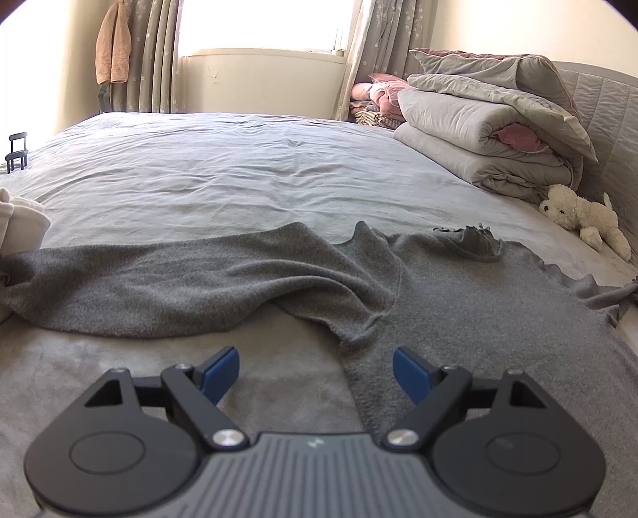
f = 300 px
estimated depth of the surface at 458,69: 0.774 m
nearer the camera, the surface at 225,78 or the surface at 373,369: the surface at 373,369
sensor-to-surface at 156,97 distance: 1.768 m
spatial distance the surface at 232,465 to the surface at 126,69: 2.548 m
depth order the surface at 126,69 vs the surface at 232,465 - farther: the surface at 126,69
